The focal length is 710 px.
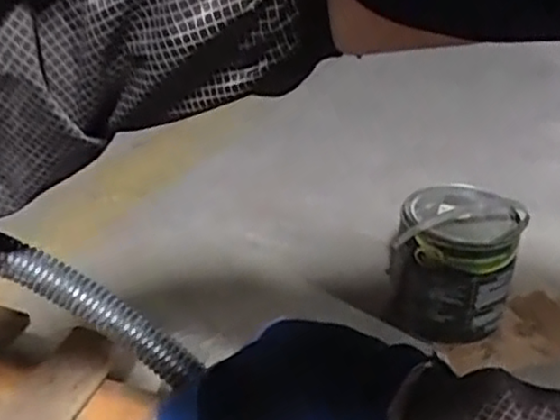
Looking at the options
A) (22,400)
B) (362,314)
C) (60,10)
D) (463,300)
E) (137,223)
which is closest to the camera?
(60,10)

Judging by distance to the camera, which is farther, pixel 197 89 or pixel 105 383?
pixel 105 383

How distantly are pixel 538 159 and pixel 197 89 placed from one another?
134.3 centimetres

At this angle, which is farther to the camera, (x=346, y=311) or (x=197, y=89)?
(x=346, y=311)

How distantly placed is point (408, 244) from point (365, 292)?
0.16 metres

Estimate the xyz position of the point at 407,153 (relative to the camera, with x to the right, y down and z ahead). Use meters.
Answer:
(0.251, -0.111, 1.384)

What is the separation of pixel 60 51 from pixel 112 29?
0.114 ft

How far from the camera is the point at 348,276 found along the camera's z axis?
3.576ft

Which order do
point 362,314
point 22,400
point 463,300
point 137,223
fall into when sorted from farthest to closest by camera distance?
point 137,223 > point 362,314 > point 463,300 > point 22,400

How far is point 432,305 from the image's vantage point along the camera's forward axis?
0.92 meters

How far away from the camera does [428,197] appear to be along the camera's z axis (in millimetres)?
943

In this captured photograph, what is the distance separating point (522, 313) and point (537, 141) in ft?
2.00

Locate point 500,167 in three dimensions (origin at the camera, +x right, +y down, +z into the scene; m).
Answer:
(0.464, -0.090, 1.461)

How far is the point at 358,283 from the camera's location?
107.0cm

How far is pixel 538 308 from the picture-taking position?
0.96 meters

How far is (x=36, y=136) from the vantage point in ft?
0.92

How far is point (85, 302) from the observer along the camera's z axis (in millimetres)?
365

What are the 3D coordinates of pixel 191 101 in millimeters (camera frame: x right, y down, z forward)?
(-33, -41, 268)

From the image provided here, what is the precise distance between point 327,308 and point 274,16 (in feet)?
2.73

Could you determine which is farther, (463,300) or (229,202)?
(229,202)

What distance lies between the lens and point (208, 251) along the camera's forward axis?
125.7cm

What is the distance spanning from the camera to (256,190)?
4.147 ft

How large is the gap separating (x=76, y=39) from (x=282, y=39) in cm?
8.2
